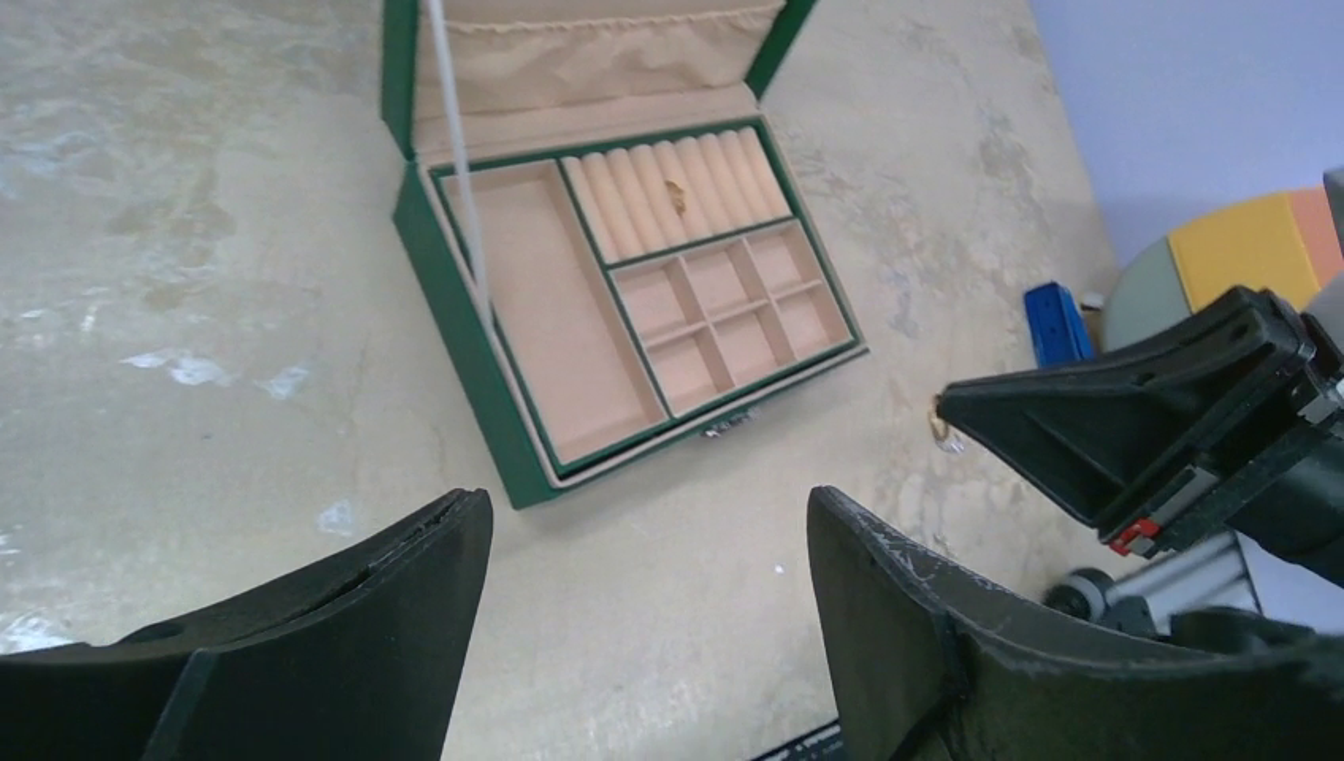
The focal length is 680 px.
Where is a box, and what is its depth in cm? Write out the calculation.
Pixel: (669, 309)
Endpoints: (412, 260), (799, 198)
Span in pixels = sqrt((799 - 412)**2 + (260 - 198)**2) = 392 px
True span ~ 23.2 cm
Depth = focal length * true span / span in pixels = 680 * 23.2 / 392 = 40.2 cm
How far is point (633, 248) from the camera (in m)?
0.36
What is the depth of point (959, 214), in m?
0.61
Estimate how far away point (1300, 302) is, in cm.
50.8
